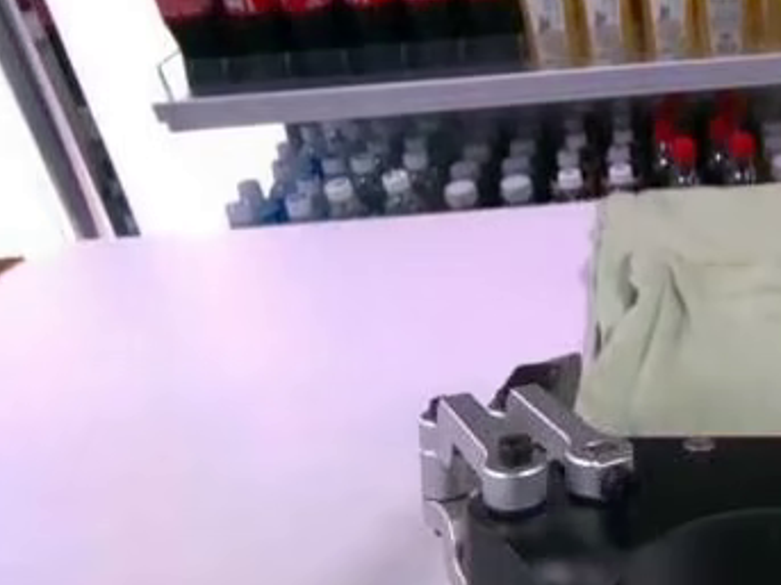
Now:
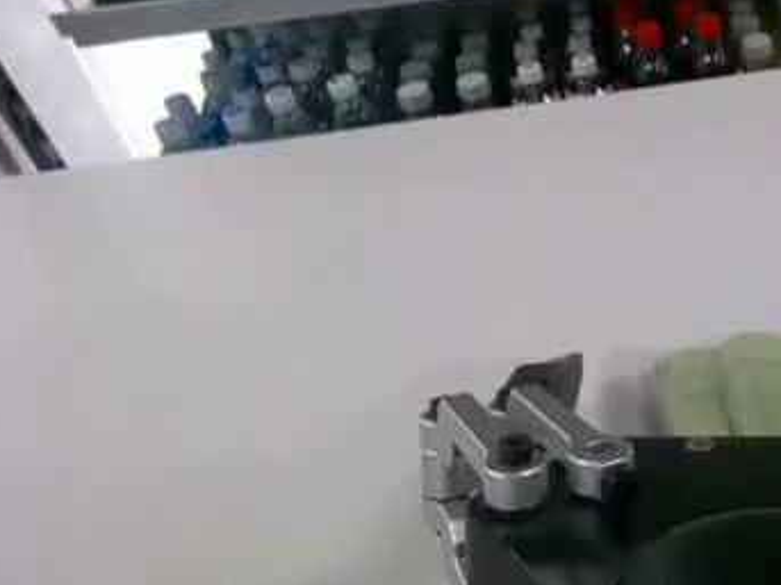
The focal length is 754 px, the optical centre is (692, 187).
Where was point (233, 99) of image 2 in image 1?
[297, 186]
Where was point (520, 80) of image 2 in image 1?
[560, 185]
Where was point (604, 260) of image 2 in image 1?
[587, 340]
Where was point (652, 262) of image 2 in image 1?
[629, 345]
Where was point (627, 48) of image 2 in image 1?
[663, 161]
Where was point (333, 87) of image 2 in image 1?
[388, 181]
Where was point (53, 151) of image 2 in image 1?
[132, 221]
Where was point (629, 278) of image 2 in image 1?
[606, 357]
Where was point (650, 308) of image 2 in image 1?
[620, 384]
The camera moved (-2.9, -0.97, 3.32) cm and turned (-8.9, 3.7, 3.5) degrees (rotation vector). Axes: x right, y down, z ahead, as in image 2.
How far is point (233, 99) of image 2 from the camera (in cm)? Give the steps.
In image 1: (297, 186)
Lens distortion: small
Corrected for the turn = (297, 186) rotated by (8.9, -3.7, -3.5) degrees = (225, 93)
Disparity in x = 225 − 233 = -8 px, too small to triangulate
Depth ≈ 97.2 cm
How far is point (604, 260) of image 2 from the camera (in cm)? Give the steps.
In image 1: (587, 340)
Lens distortion: small
Corrected for the turn = (587, 340) rotated by (8.9, -3.7, -3.5) degrees = (545, 229)
Disparity in x = 545 − 604 = -59 px
Pixels from centre = 545 − 692 = -147 px
Depth = (focal length × move right − pixels from centre × move ahead) / disparity = (754 × (-2.9) − (-147) × 3.32) / (-59) = (-2186.6 − (-488.04)) / (-59) = -1698.56 / (-59) = 28.8 cm
